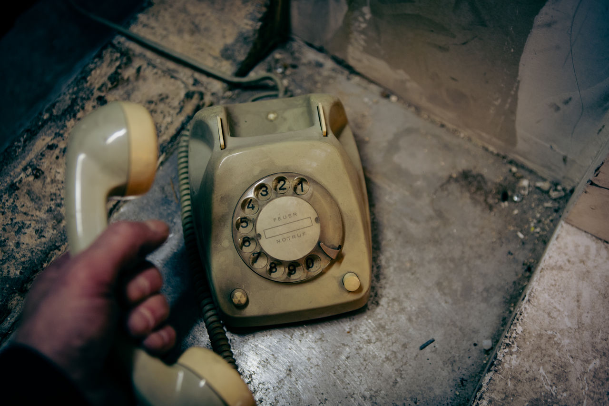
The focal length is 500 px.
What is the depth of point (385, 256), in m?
0.460
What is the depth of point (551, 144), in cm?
45.6
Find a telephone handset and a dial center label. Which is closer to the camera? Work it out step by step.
Telephone handset: at (131, 173), depth ≈ 30.5 cm
Dial center label: at (288, 228), depth ≈ 37.9 cm
Comparison: 30.5 < 37.9
Closer to the camera: telephone handset
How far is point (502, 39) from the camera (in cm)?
41.1
